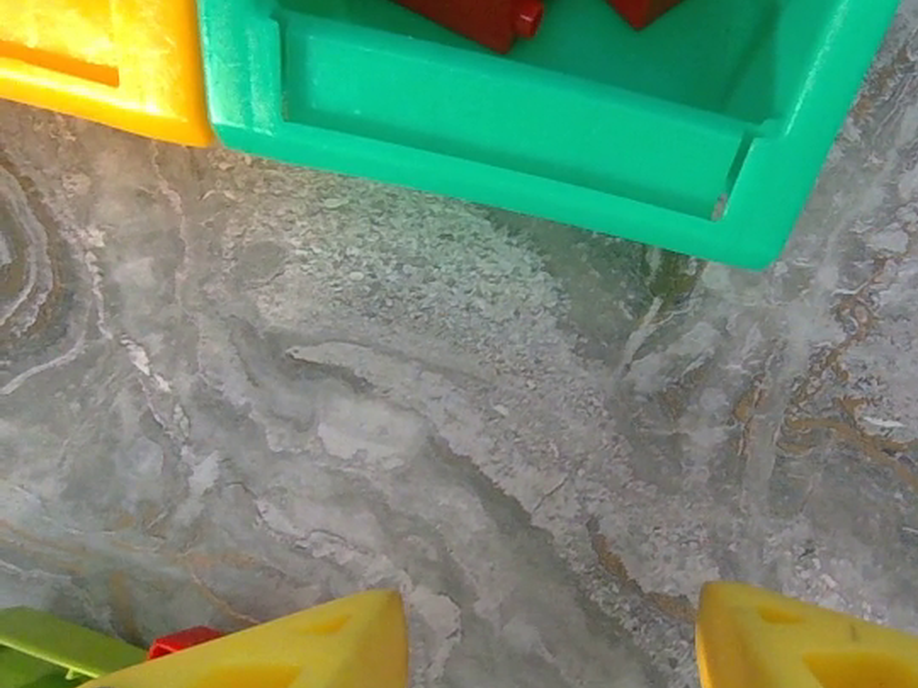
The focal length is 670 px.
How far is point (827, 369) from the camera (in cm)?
16.6
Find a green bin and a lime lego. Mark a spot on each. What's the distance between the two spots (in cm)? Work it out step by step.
Green bin: at (510, 129), depth ≈ 13.0 cm
Lime lego: at (43, 648), depth ≈ 11.8 cm
Difference in the image plane ≈ 12.8 cm
Depth difference = 13.0 − 11.8 = 1.2 cm
Total distance = √(difference in the image plane² + depth difference²) = √(12.8² + 1.2²) = 12.9 cm
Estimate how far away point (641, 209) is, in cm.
13.6
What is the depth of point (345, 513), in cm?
14.9
